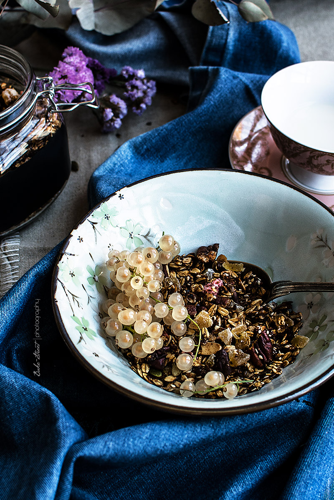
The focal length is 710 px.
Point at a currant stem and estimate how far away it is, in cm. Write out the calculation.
Position in the image: (221, 386)
Edges: (193, 393), (253, 380)
Apparent size = sqrt((253 - 193)^2 + (393 - 380)^2) = 61 px
True size ≈ 3.4 cm
Depth = focal length * true size / apparent size = 710 * 3.4 / 61 = 39.6 cm
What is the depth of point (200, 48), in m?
0.634
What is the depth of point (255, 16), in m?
0.576
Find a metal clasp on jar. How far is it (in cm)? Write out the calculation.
Position in the image: (67, 87)
Edges: (41, 90), (98, 100)
Apparent size = sqrt((98 - 41)^2 + (100 - 90)^2) = 58 px
True size ≈ 4.1 cm
Depth = focal length * true size / apparent size = 710 * 4.1 / 58 = 50.2 cm
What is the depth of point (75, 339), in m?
0.393
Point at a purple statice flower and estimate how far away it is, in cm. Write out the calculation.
Position in the image: (72, 74)
Edges: (67, 102), (76, 47)
Apparent size = sqrt((76 - 67)^2 + (102 - 47)^2) = 56 px
True size ≈ 4.5 cm
Depth = focal length * true size / apparent size = 710 * 4.5 / 56 = 57.1 cm
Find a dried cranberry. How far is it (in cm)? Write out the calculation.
Position in the image: (261, 350)
Edges: (257, 367), (266, 330)
Apparent size = sqrt((266 - 257)^2 + (367 - 330)^2) = 38 px
True size ≈ 2.3 cm
Depth = focal length * true size / apparent size = 710 * 2.3 / 38 = 43.0 cm
